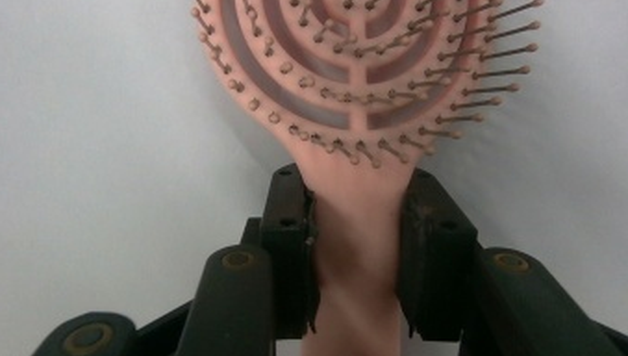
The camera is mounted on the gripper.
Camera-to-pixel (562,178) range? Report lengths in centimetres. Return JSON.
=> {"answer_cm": 11.3}
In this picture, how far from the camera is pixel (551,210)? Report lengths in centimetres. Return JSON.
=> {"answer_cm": 11.5}
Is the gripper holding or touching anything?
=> Yes, it is gripping a pink hairbrush by the handle.
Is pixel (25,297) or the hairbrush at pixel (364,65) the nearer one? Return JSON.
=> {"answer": "hairbrush at pixel (364,65)"}
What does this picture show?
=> It shows a black two-jawed gripper holding a pink hairbrush against a plain light grey background.
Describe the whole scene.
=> A pink hairbrush with a round, open head and ball-tipped bristles is held by its handle between the two black jaws of a gripper. The background is a plain, pale grey surface. The top of the brush head is cut off by the edge of the photo.
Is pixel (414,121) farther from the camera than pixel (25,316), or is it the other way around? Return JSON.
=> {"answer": "pixel (25,316)"}
